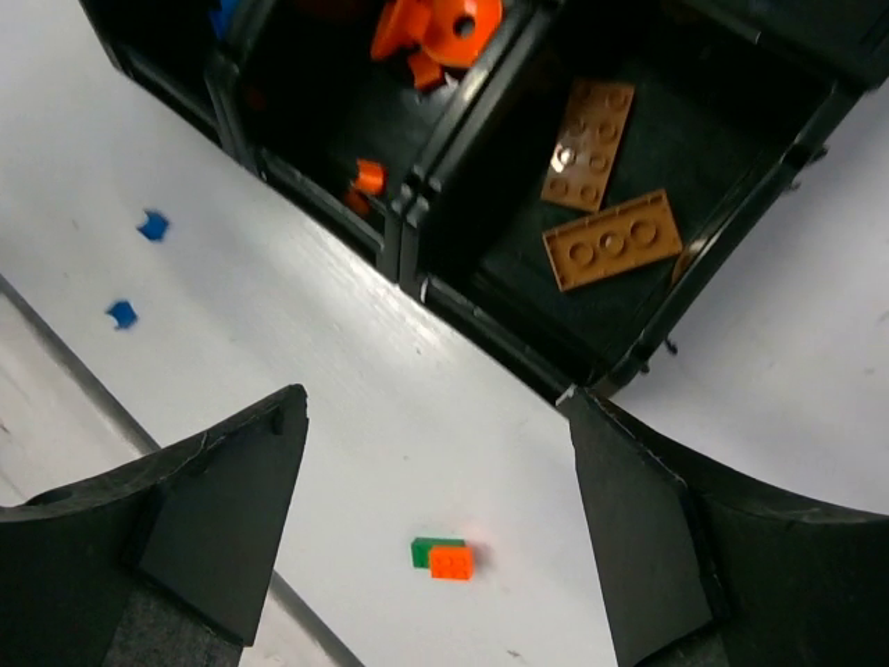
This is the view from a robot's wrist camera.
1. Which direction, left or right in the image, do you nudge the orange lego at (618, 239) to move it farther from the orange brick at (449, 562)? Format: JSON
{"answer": "right"}
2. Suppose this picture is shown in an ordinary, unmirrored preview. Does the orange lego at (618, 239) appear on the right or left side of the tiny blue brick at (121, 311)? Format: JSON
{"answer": "right"}
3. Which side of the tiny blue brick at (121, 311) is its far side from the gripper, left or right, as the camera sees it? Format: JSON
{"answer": "left"}
